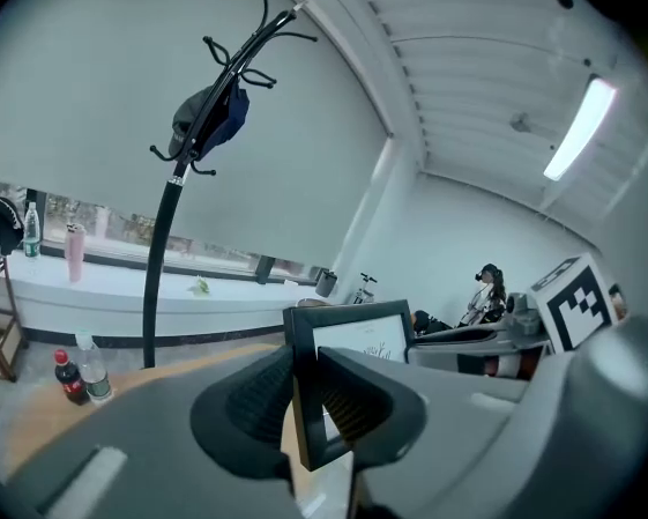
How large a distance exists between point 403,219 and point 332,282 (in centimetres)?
177.1

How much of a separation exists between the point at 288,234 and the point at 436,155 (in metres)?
2.68

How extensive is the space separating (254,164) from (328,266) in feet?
4.66

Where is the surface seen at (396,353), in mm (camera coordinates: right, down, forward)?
(72, 90, 151)

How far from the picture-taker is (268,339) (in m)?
1.45

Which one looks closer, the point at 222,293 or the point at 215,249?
the point at 222,293

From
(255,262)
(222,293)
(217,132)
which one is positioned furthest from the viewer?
(255,262)

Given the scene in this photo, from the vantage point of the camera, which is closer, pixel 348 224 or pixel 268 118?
pixel 268 118

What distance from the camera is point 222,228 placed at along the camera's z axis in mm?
1019

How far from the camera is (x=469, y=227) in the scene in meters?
2.24

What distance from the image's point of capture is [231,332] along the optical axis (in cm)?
114.9

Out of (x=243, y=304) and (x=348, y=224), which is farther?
(x=348, y=224)

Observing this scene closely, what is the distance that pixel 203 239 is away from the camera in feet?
3.12

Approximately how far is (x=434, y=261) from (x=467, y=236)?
635 mm

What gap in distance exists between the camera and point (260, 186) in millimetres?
1103

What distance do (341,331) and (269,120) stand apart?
1314 millimetres

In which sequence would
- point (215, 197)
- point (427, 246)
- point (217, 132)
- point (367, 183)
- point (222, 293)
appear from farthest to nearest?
point (427, 246) → point (367, 183) → point (222, 293) → point (215, 197) → point (217, 132)

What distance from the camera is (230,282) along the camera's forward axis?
1256 millimetres

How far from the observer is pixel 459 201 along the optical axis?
2.35 m

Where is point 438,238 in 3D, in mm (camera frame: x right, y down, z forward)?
(1783, -330, 2476)

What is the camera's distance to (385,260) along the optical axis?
9.437 ft

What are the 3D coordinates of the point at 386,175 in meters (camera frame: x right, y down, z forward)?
(0.779, -1.041, 1.998)

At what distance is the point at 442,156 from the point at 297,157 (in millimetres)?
2463
